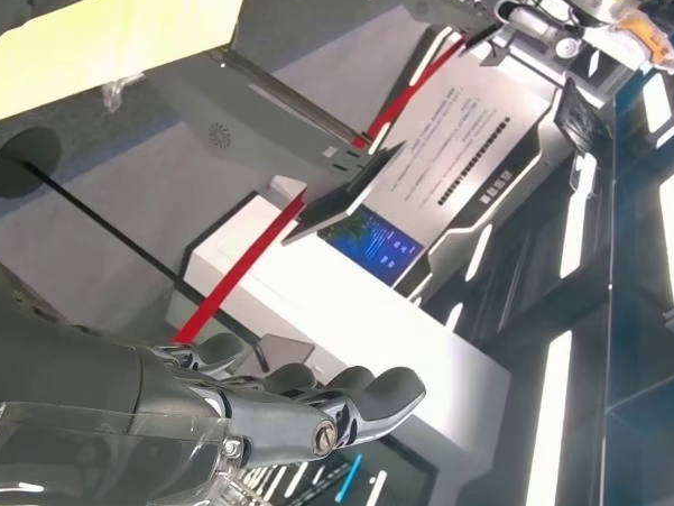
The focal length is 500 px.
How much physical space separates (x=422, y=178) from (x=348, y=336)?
8.795 ft

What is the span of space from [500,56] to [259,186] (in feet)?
10.90

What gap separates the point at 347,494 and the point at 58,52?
13.142 ft

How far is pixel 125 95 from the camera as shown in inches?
77.65

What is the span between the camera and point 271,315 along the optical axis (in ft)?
13.14

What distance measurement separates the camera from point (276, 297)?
403.0 cm

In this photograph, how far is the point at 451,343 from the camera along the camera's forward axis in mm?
4357

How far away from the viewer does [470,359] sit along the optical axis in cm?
431.0

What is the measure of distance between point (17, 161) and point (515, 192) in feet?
17.29

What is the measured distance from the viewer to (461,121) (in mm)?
6057

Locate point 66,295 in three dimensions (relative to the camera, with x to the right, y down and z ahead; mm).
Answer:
(-1426, 226, 2529)

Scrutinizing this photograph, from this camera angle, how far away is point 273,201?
4.63 meters

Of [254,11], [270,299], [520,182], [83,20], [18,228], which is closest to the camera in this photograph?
[83,20]

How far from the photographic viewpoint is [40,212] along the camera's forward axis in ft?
6.46

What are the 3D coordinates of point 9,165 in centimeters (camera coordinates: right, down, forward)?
(-114.9, -30.7, 165.7)

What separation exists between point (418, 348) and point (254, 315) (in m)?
1.39

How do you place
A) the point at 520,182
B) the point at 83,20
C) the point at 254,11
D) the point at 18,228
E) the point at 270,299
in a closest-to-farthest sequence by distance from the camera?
the point at 83,20 < the point at 18,228 < the point at 254,11 < the point at 270,299 < the point at 520,182

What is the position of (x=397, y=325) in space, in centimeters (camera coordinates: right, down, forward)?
(50.4, 61.5, 427.7)

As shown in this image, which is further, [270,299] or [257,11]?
[270,299]

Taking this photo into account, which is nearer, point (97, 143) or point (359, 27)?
point (97, 143)

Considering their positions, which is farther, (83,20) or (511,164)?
(511,164)

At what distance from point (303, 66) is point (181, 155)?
1.36 meters

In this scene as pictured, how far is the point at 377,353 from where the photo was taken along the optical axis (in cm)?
404.0
